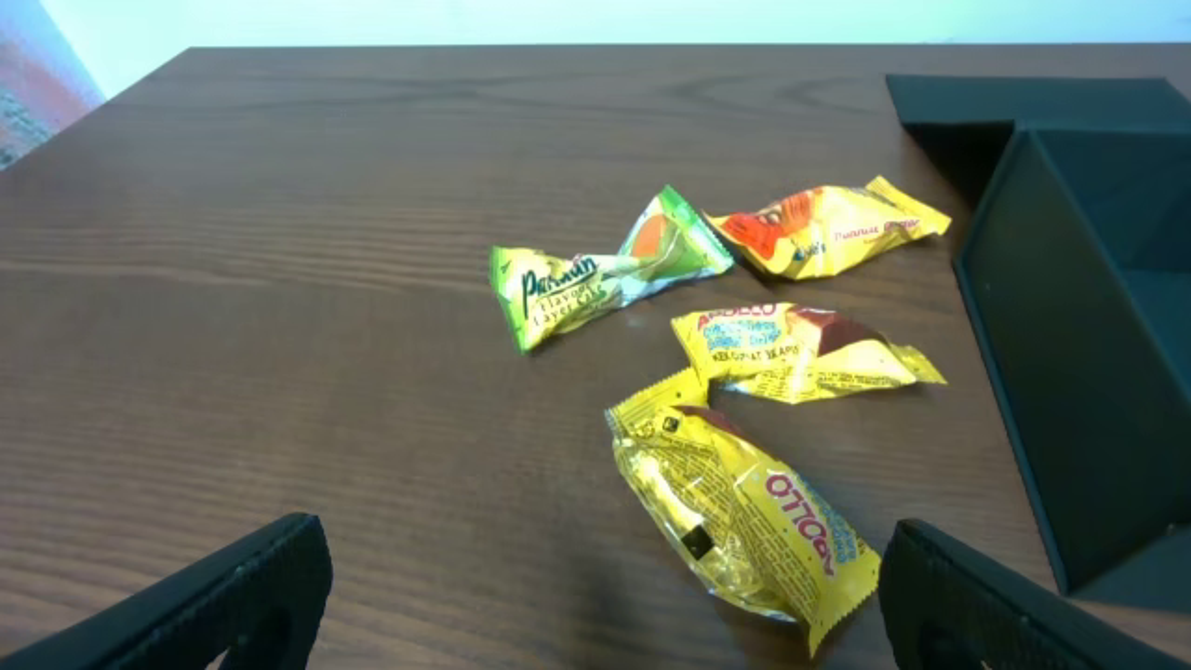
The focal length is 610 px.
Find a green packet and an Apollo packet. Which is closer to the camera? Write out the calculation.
Green packet: at (555, 291), depth ≈ 29.3 cm
Apollo packet: at (788, 352), depth ≈ 26.5 cm
Comparison: 26.5 < 29.3
Closer to the camera: Apollo packet
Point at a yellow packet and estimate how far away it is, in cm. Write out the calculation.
Pixel: (771, 548)
Edges: (624, 403), (840, 618)
Apparent span = √((840 - 624)² + (618 - 403)²) = 305 px
True span ≈ 10.4 cm
Distance from the camera = focal length × true span / apparent span = 610 × 10.4 / 305 = 20.8 cm
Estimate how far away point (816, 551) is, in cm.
19.9
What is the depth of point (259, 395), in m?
0.30
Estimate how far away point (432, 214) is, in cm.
39.3
